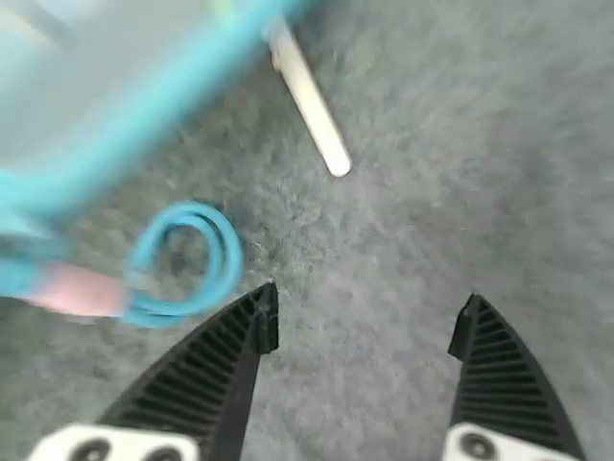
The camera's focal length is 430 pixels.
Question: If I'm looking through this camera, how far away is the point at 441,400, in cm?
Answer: 25.0 cm

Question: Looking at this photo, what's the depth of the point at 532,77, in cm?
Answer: 23.6 cm

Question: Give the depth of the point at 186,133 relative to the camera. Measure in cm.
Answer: 22.1 cm

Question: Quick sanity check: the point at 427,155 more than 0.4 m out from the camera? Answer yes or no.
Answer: No

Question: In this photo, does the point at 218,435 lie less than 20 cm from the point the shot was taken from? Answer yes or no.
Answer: Yes

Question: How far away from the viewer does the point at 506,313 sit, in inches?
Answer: 9.8 in

